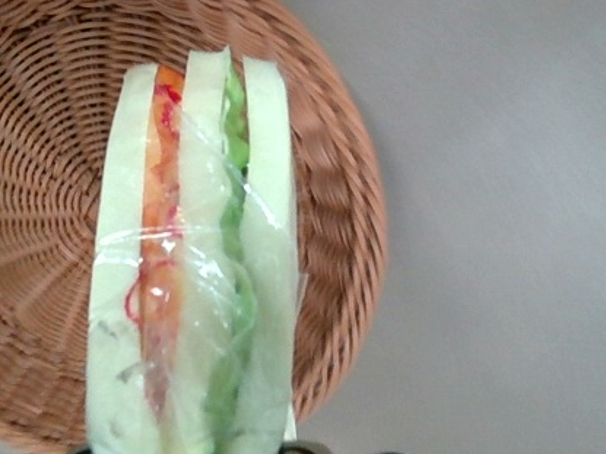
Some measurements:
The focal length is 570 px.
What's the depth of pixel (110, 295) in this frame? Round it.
Looks like 0.11 m.
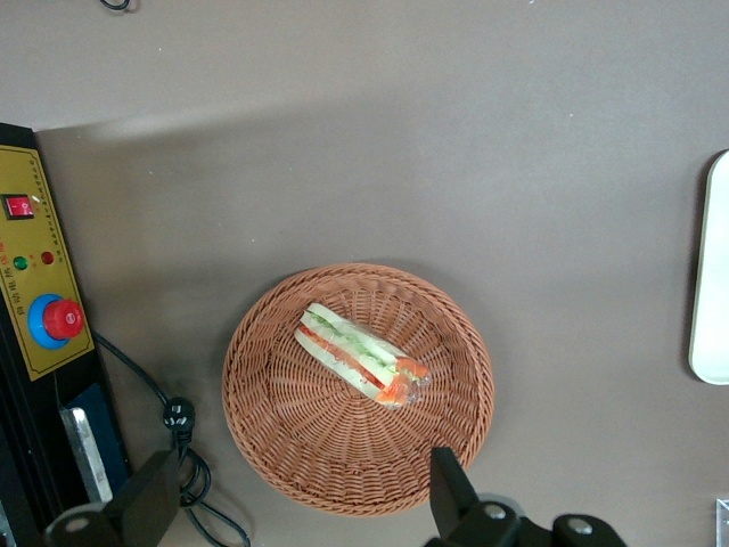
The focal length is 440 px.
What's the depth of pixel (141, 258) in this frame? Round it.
Looks like 0.51 m.
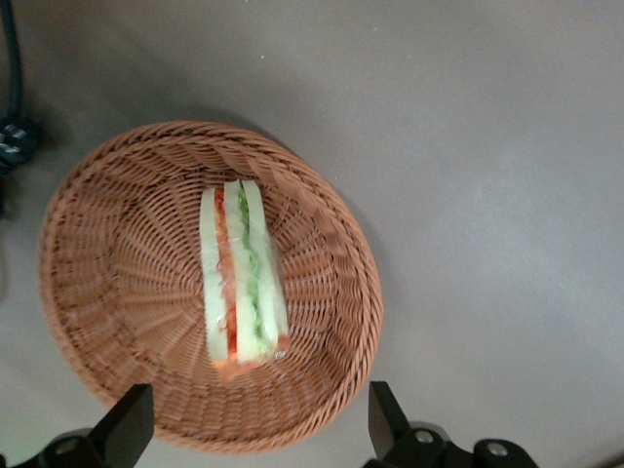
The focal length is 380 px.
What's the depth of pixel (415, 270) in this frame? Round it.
Looks like 0.33 m.
